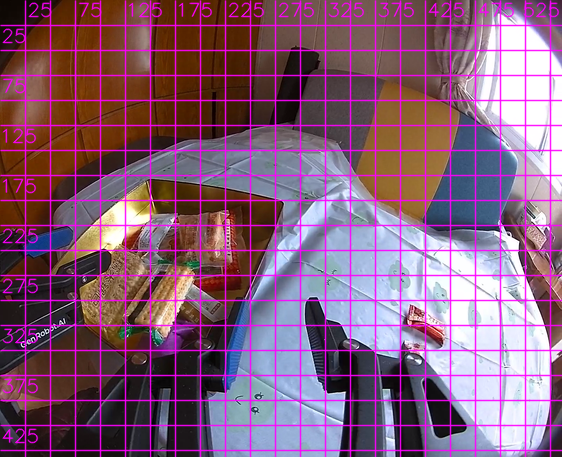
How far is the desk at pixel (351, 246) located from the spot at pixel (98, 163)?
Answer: Roughly 87 centimetres.
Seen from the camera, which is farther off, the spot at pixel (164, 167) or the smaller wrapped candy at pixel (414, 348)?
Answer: The spot at pixel (164, 167).
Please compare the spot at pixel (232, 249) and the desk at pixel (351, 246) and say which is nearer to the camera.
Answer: The spot at pixel (232, 249).
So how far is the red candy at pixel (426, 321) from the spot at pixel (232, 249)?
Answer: Roughly 28 centimetres.
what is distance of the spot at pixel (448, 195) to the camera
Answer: Roughly 68 centimetres.
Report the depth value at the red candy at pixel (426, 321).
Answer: Roughly 23 centimetres.
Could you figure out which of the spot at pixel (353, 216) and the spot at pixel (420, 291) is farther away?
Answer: The spot at pixel (353, 216).
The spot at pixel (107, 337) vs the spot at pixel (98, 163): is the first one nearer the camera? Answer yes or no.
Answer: Yes.
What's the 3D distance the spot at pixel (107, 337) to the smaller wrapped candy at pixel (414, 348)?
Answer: Roughly 37 centimetres.
